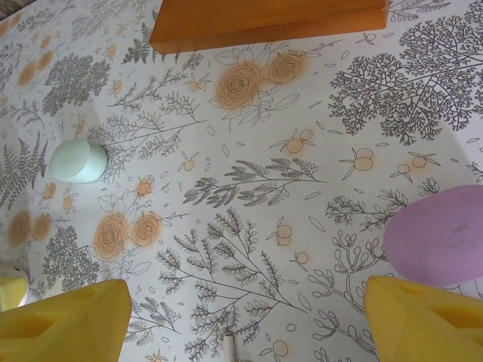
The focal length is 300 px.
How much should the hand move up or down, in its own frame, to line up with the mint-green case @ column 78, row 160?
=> Down: 26 millimeters
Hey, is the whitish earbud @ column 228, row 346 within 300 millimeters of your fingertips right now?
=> Yep
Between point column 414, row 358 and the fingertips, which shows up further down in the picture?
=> Point column 414, row 358
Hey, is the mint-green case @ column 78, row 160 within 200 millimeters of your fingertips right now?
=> Nope
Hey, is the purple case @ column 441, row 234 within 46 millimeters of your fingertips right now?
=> Nope
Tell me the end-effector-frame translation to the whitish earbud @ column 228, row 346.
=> Left: 10 millimeters, down: 100 millimeters, forward: 53 millimeters
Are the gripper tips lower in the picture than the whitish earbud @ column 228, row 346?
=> Nope
